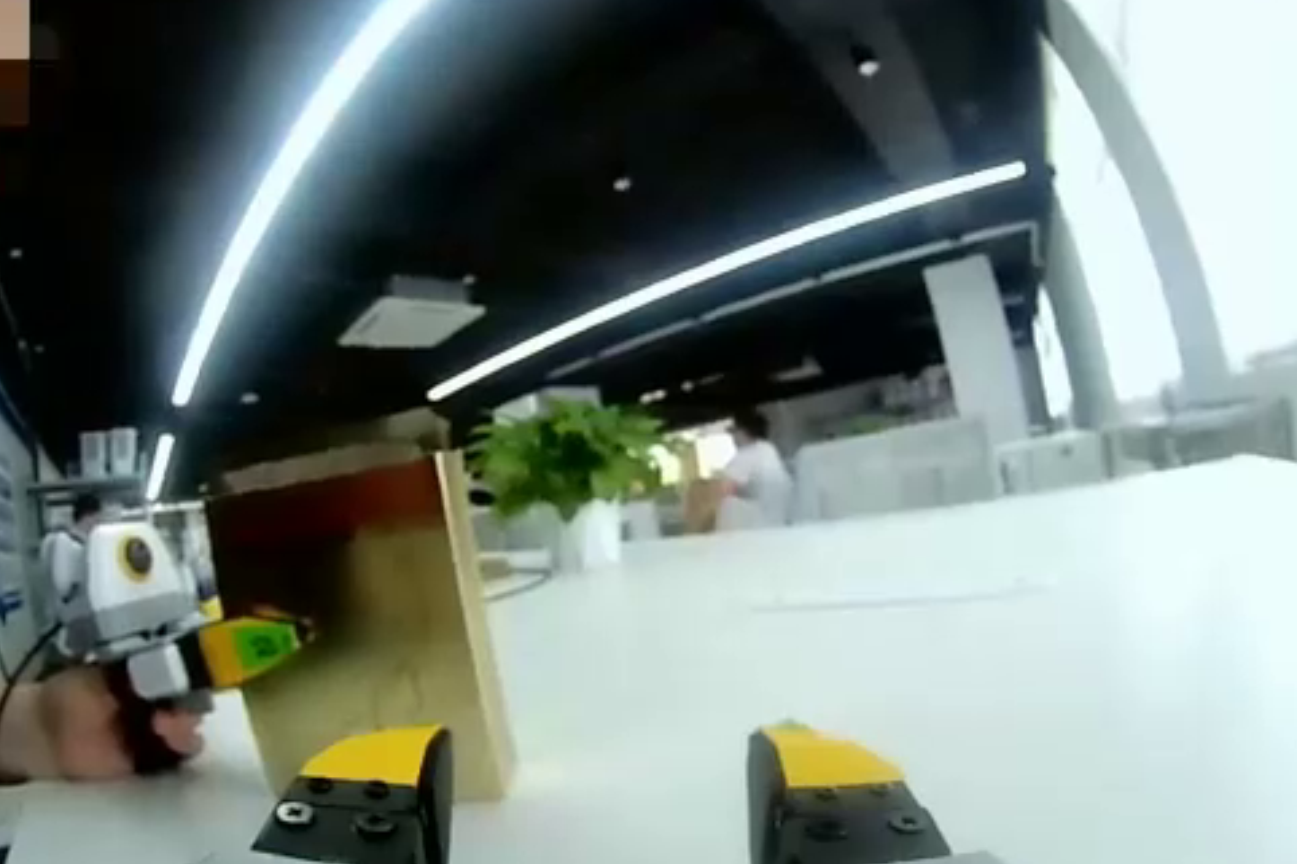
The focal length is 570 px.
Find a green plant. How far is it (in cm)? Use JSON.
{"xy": [571, 456], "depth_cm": 95.7}
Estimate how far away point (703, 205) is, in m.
3.53
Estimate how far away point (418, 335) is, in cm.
438.8
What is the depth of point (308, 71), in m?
1.82
